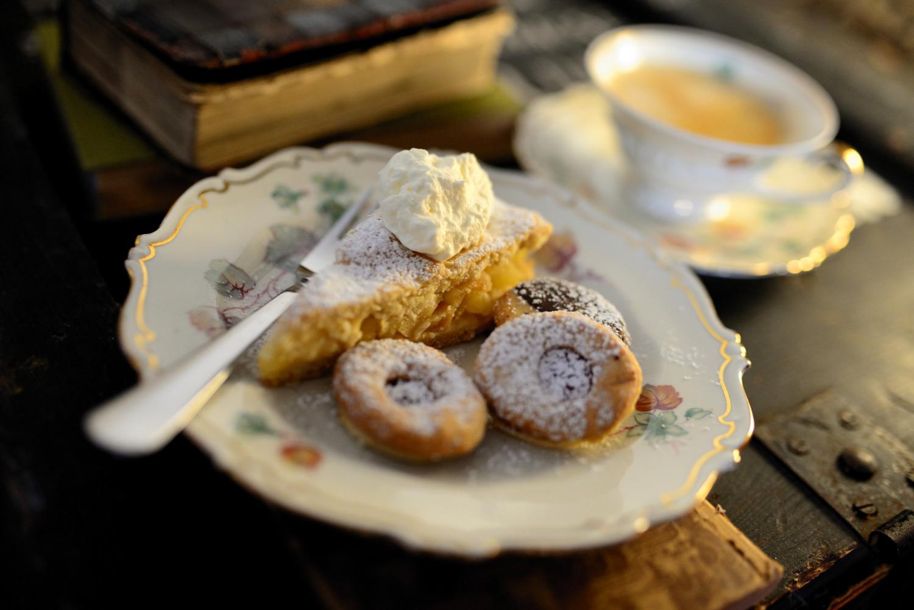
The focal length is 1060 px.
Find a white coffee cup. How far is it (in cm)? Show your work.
Position in the image: (698, 157)
Edges: (590, 77), (848, 168)
Span in the image = √((848 - 590)² + (168 - 77)²) = 274 px
Real span ≈ 11.5 cm
Distance = focal length × real span / span in the image = 1060 × 11.5 / 274 = 44.5 cm
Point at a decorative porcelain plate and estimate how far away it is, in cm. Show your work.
Position in the image: (504, 473)
Edges: (133, 290), (736, 454)
Span in the image = √((736 - 133)² + (454 - 290)²) = 625 px
Real span ≈ 17.7 cm
Distance = focal length × real span / span in the image = 1060 × 17.7 / 625 = 30.0 cm
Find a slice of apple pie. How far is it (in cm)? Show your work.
Position in the image: (400, 294)
Edges: (258, 358), (551, 231)
Span in the image = √((551 - 258)² + (358 - 231)²) = 319 px
Real span ≈ 9.8 cm
Distance = focal length × real span / span in the image = 1060 × 9.8 / 319 = 32.6 cm
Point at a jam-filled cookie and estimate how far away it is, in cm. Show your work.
Position in the image: (557, 378)
Edges: (476, 363), (639, 392)
Span in the image = √((639 - 476)² + (392 - 363)²) = 166 px
Real span ≈ 4.8 cm
Distance = focal length × real span / span in the image = 1060 × 4.8 / 166 = 30.7 cm
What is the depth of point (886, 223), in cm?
47.2
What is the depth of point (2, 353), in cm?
29.7
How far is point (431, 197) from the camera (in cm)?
32.3
